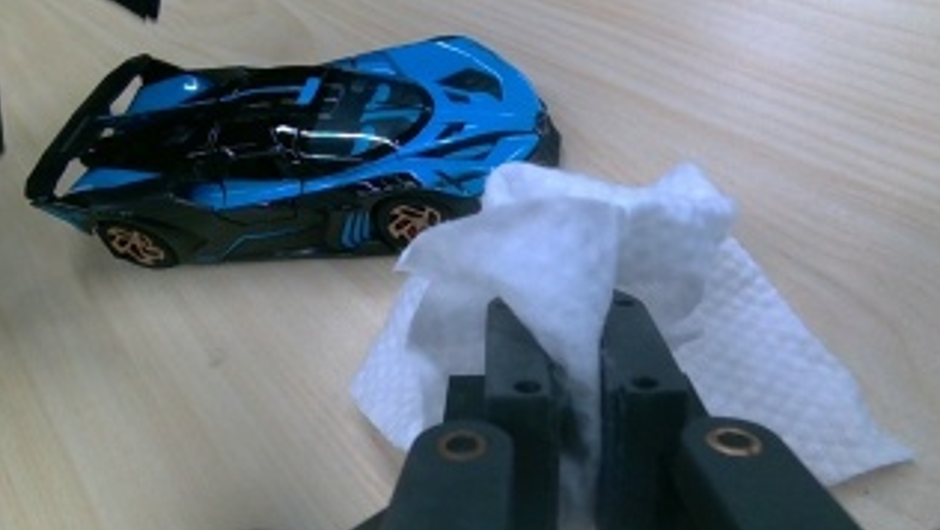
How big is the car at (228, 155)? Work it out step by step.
True span ≈ 15.5 cm
Endpoints: (35, 167), (558, 136)
Span in pixels = sqrt((558 - 35)^2 + (167 - 136)^2) = 524 px
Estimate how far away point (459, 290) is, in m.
0.096
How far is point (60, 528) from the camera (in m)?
0.150
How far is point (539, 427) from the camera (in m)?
0.074
